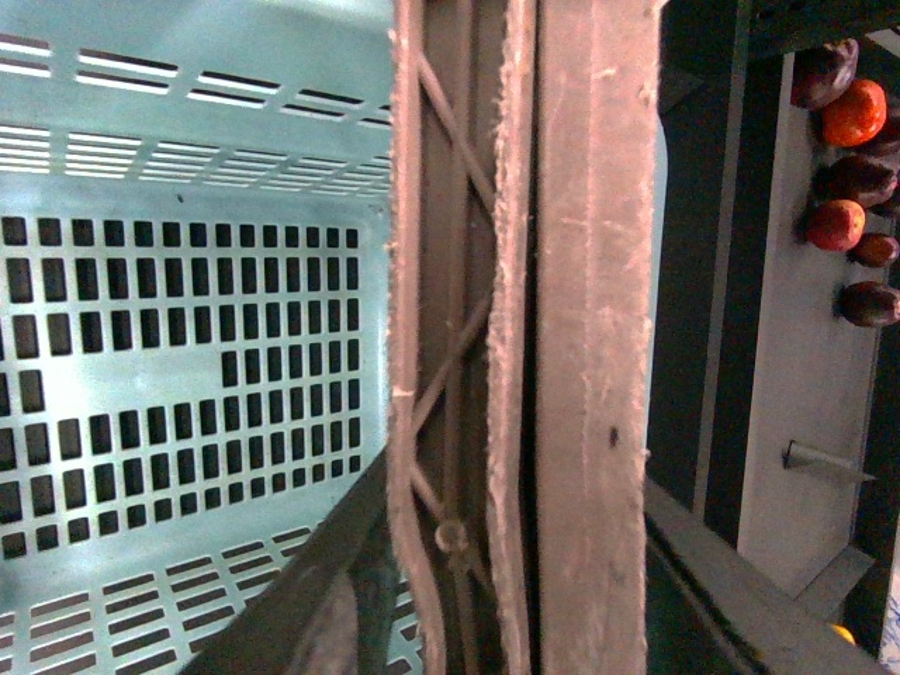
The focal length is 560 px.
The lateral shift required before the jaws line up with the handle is 1 cm to the right.
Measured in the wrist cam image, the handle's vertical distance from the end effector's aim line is 3 cm up.
